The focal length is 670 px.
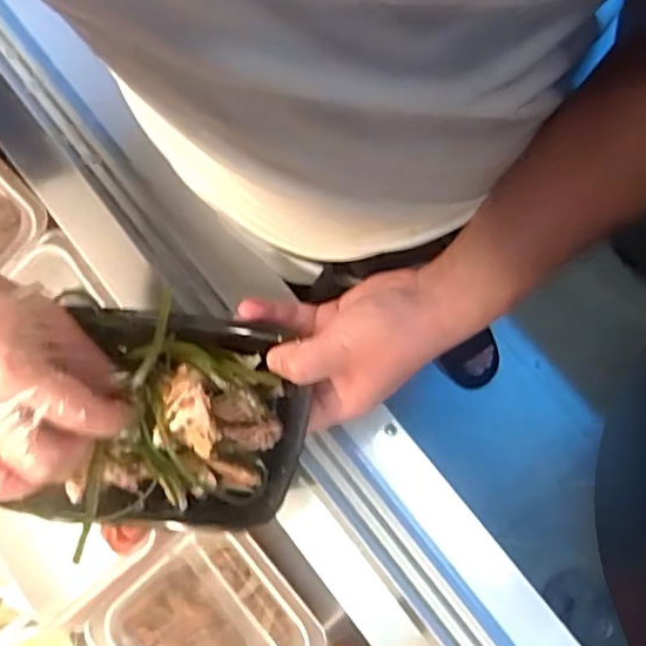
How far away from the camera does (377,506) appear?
19.71 inches

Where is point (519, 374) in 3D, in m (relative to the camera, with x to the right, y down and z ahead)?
(0.437, 0.114, 1.464)

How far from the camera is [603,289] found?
1.553 m

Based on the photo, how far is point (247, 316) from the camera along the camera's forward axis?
44.9cm

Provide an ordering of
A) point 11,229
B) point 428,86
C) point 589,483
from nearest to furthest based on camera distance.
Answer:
point 428,86 < point 11,229 < point 589,483

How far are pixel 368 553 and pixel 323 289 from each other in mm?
208

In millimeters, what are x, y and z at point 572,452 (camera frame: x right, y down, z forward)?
(521, 271, 1364)

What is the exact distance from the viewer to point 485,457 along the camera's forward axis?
1.363 metres

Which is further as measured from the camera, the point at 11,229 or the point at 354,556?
the point at 11,229

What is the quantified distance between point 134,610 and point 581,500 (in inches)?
38.90

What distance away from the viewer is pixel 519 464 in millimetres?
1353

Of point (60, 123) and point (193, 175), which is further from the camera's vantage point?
point (60, 123)

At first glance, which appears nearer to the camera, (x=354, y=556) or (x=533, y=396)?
(x=354, y=556)

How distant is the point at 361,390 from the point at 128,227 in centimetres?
27.1

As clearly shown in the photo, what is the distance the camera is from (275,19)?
10.92 inches

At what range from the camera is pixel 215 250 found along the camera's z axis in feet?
1.885

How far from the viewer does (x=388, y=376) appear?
438 millimetres

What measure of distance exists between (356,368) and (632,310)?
1.261m

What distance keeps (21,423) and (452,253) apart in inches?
10.89

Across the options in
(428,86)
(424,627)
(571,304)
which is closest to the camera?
(428,86)

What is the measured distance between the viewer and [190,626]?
592 millimetres

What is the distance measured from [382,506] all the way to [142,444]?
18.3 centimetres

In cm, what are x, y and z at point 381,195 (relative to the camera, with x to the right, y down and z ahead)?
(3.3, -7.2, 38.0)
